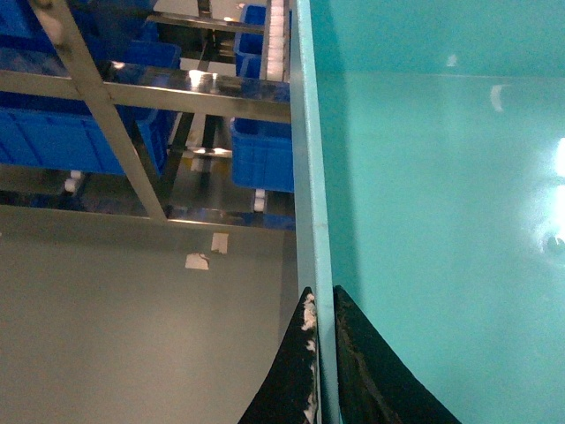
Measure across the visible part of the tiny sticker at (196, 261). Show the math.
Physical span: about 6.5 cm
Endpoints: (185, 261), (208, 261)
Span in the image = 208 - 185 = 23 px
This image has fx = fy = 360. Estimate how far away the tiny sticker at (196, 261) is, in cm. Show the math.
Depth = focal length * physical span / span in the image = 360 * 6.5 / 23 = 101.7 cm
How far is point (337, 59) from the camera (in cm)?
20.9
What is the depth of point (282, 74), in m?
0.488
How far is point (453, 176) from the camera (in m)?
0.206
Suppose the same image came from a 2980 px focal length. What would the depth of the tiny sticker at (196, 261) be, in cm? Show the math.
Depth = focal length * physical span / span in the image = 2980 * 6.5 / 23 = 842.2 cm
